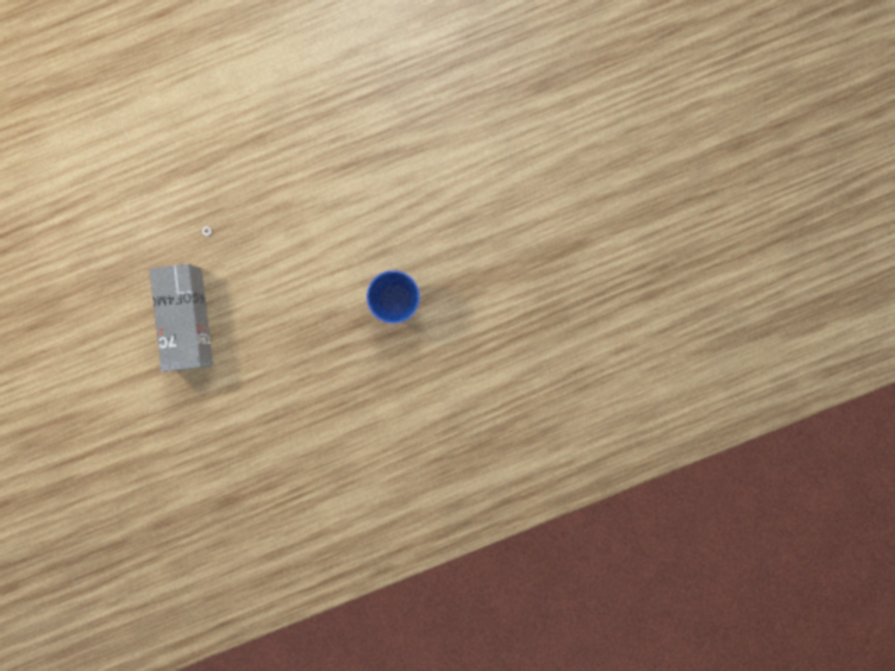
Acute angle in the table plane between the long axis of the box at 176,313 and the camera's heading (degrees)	3
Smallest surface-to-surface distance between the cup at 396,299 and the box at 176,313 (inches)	7.8
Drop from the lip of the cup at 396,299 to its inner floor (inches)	2.1
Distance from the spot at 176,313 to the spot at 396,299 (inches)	10.1
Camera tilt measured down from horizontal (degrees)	89
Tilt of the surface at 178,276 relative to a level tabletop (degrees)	0
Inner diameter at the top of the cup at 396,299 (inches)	2.2
